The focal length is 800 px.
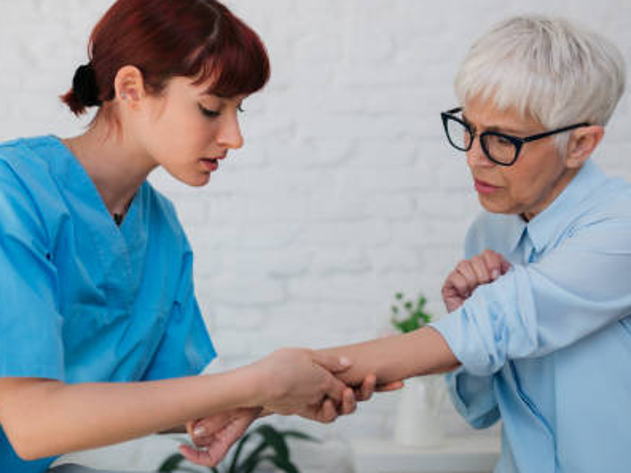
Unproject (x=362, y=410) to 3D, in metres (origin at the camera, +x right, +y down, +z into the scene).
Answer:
(0.15, 0.56, 2.63)

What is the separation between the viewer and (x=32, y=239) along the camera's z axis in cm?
112

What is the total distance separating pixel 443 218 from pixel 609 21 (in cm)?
83

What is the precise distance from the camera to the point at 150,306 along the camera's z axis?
4.78ft

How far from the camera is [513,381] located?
140cm

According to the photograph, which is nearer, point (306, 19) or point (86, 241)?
point (86, 241)

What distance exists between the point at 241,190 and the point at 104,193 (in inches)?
47.0

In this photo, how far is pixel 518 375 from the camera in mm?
1420

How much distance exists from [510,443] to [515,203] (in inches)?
16.3

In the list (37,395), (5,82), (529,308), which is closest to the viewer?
(37,395)

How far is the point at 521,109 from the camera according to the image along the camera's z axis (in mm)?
1333

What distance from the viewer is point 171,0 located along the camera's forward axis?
4.27ft

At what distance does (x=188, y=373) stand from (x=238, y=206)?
42.1 inches

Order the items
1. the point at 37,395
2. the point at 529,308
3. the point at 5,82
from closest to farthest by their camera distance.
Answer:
the point at 37,395
the point at 529,308
the point at 5,82

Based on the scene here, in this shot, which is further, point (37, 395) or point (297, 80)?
point (297, 80)

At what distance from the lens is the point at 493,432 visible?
263 cm

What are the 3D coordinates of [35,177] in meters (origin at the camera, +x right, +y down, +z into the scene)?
(-0.43, -0.09, 1.21)

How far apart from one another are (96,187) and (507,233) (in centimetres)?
79

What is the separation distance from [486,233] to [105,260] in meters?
0.78

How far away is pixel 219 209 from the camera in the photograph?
2.58m

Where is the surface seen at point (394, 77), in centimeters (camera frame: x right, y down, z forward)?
(25, -51, 258)

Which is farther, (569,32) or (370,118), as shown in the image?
(370,118)

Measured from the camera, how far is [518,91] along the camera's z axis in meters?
1.32
